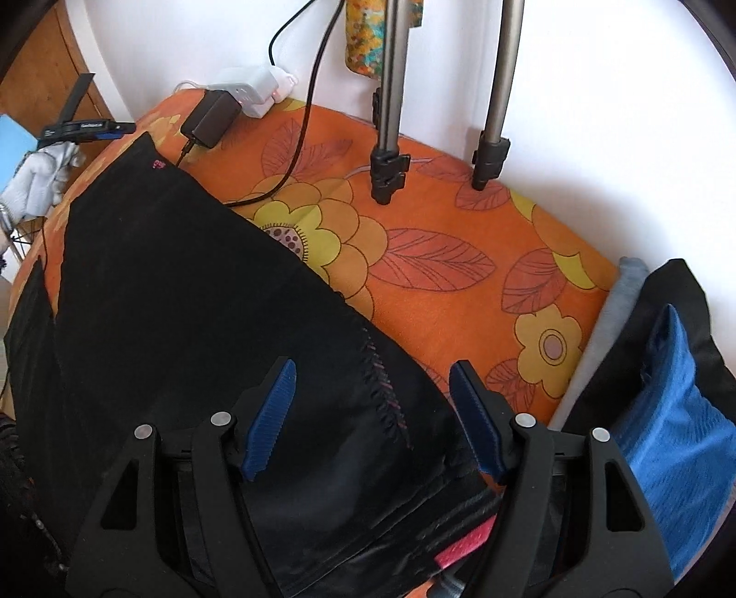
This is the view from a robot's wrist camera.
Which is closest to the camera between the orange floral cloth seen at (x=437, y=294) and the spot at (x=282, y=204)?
The orange floral cloth seen at (x=437, y=294)
